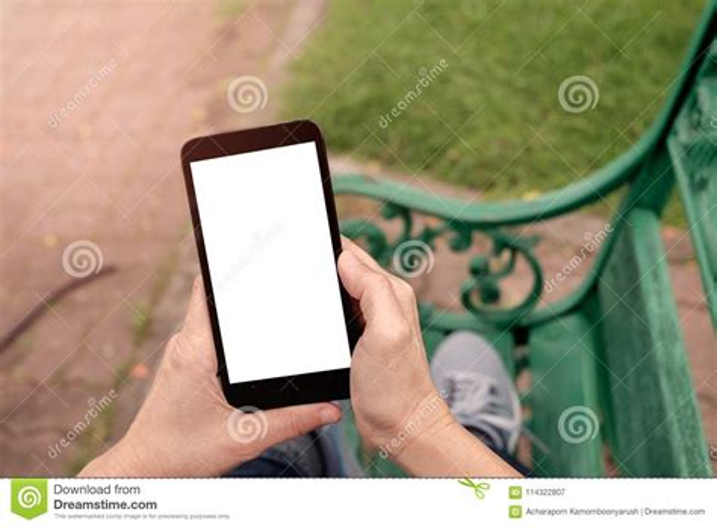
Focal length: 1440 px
[request] Measure the straight-line distance from the grey sneaker near 478,388 to pixel 306,320.
[reply] Around 0.40 metres, point to point.
[request] Measure the straight-line distance from pixel 450,215 to pixel 640,185.
[reply] Around 0.26 metres, point to point.
[request] Is pixel 507,377 farther from the camera than pixel 306,320, or is it the other way around?
[reply] Pixel 507,377, it's more distant.
